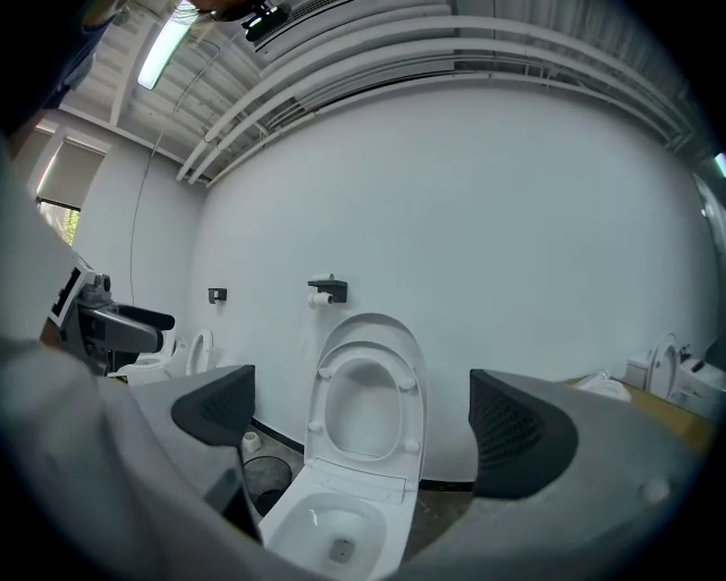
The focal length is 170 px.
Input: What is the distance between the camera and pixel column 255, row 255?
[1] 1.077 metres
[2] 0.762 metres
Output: [1]
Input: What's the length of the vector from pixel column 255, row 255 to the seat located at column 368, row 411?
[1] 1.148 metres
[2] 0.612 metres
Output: [1]
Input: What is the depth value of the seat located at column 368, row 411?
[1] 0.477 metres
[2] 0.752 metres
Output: [1]
